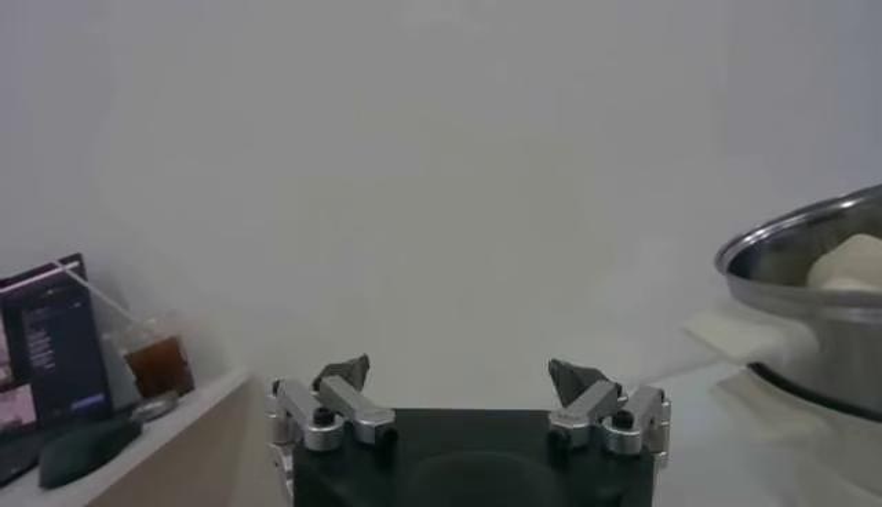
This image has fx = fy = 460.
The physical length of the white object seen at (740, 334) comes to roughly 76 mm.
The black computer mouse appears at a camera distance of 451 mm.
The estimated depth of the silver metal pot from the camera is 395 mm.
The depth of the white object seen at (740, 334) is 286 mm.
